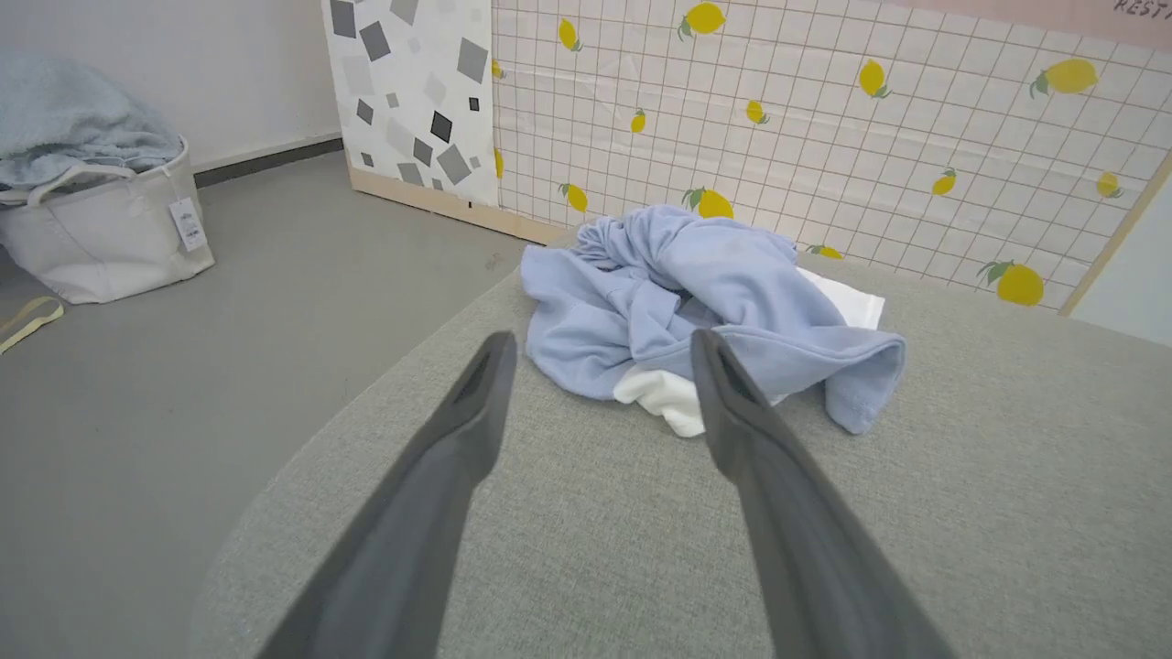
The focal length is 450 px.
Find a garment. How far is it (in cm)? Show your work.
Location: (696, 302)
Edge pixels: (521, 278), (899, 381)
Size in pixels = sqrt((899 - 521)^2 + (381 - 278)^2) = 392 px
True size ≈ 23.6 cm
Distance = focal length * true size / size in pixels = 450 * 23.6 / 392 = 27.1 cm
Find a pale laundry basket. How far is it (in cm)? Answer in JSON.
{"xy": [102, 230], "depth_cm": 78.9}
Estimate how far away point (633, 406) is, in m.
0.260
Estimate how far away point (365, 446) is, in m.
0.234
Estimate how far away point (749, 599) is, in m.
0.179
